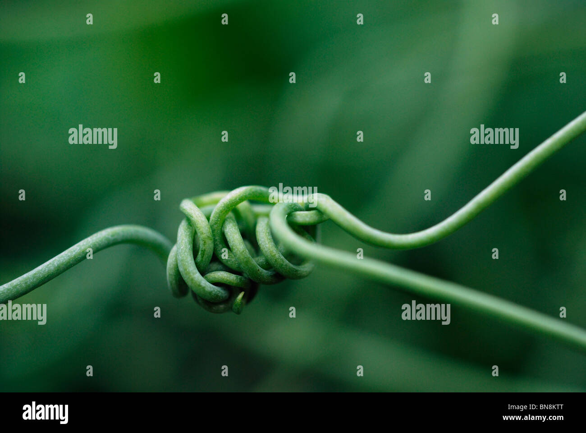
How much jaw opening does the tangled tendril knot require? About 1.4 centimetres.
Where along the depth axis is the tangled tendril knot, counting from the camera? About 5.3 centimetres.
